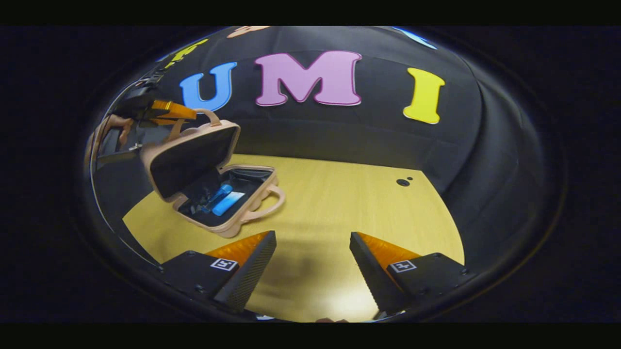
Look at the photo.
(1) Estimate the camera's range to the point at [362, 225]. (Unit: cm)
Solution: Roughly 34.4 cm.
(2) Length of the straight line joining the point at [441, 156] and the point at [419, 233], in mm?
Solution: It comes to 450 mm.
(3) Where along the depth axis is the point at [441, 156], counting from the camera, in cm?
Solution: Approximately 49.5 cm.
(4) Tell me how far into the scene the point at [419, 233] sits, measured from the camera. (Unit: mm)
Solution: 298 mm or so.
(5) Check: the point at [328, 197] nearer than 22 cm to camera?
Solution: nope
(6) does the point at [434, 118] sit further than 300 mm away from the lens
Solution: yep
